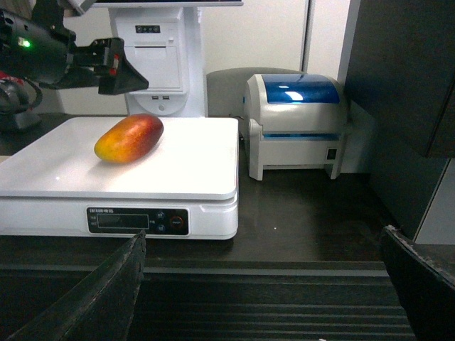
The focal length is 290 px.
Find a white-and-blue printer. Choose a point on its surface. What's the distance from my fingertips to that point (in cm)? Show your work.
Where the fingertips would meet: at (257, 241), depth ≈ 10.1 cm
White-and-blue printer: at (295, 124), depth ≈ 48.8 cm
Ahead = object depth - fingertip depth = 48.8 - 10.1 = 38.7 cm
Right of the fingertips ≈ 9.9 cm
Down from the fingertips ≈ -11.2 cm
Distance = √(ahead² + right² + down²) = √(38.7² + 9.9² + (-11.2)²) = 41.5 cm
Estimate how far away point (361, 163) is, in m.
0.55
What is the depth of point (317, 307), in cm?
41.9
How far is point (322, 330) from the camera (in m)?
0.44
